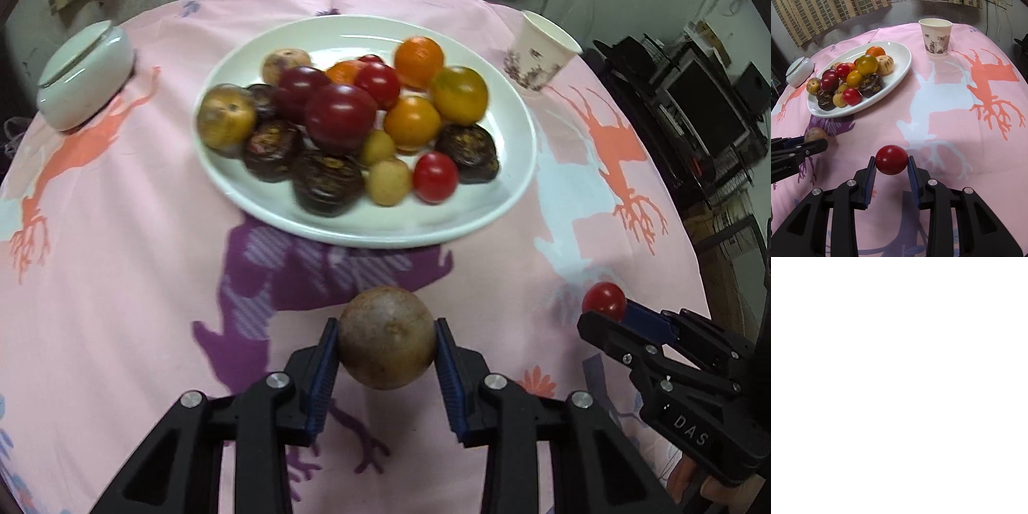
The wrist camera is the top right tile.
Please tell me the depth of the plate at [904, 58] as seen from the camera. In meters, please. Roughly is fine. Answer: Around 0.23 m
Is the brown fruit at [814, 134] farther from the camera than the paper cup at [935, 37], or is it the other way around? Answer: The paper cup
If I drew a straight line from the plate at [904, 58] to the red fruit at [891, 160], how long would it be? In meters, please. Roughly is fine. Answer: Around 0.21 m
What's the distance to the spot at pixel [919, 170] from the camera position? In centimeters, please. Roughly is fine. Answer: Around 10 cm
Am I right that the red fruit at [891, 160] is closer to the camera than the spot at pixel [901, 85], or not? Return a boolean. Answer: True
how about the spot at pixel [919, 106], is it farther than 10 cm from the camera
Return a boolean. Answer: True
